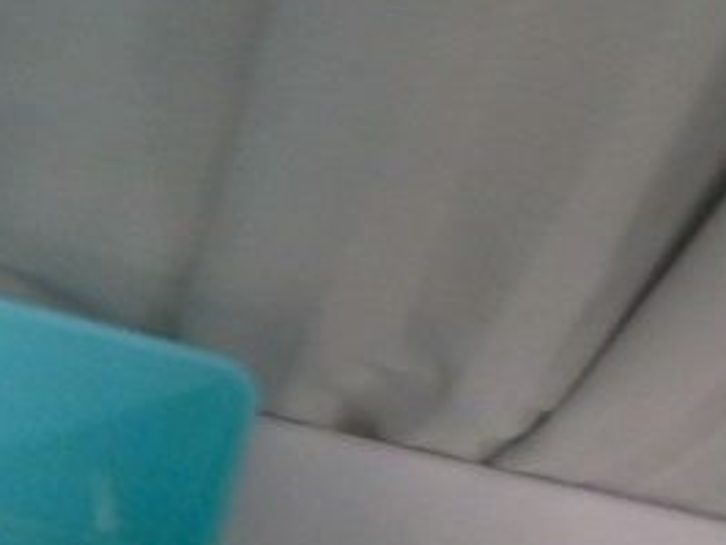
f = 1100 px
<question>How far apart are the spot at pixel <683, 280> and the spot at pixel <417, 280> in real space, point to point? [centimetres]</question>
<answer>8cm or so.</answer>
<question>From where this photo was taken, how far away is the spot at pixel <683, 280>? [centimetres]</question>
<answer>The depth is 33cm.</answer>
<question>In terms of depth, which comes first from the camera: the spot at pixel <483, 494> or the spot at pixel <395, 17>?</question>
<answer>The spot at pixel <395, 17>, by the look of it.</answer>
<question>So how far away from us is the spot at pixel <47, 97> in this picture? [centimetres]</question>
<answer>About 32cm.</answer>
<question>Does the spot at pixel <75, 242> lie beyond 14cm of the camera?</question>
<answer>yep</answer>
